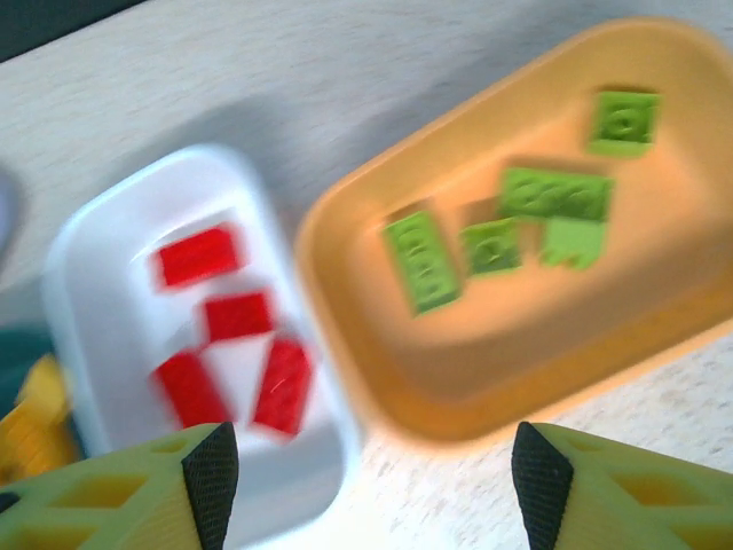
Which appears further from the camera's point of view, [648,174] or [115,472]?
[648,174]

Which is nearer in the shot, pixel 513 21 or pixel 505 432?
pixel 505 432

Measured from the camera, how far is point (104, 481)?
0.070 meters

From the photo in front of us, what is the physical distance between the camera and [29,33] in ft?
1.313

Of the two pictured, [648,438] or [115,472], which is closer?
[115,472]

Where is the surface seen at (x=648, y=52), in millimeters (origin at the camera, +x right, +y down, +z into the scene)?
(151, -123, 239)

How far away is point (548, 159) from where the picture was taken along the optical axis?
290mm

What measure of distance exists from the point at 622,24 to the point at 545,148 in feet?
0.259

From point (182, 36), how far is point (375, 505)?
1.313 ft

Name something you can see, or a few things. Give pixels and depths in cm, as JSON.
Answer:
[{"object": "green legos", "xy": [493, 245], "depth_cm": 27.4}, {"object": "yellow-orange dish", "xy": [345, 298], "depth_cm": 29.5}]

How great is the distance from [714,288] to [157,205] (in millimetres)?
362

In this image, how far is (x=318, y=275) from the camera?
268 mm

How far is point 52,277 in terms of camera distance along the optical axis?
30.2 centimetres

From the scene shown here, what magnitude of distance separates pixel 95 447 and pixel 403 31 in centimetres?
35.3

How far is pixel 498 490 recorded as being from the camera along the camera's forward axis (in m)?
0.281

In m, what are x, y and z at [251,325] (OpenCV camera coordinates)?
(-0.082, 0.033, 0.315)

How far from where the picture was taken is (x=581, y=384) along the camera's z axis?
0.225m

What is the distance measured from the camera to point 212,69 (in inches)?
14.38
